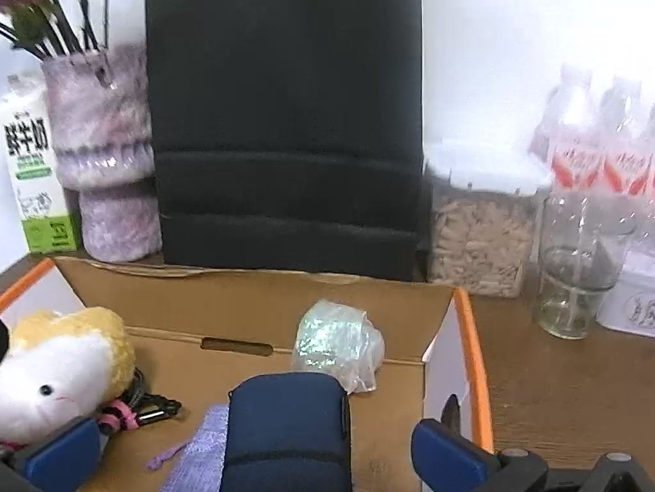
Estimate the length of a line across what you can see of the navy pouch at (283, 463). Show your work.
Real size ≈ 6.6 cm
Opposite edges: (224, 460), (350, 468)
Size in the image = √((350 − 224)² + (468 − 460)²) = 126 px
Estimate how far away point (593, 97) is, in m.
0.35
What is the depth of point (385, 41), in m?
0.32
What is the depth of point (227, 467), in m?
0.24
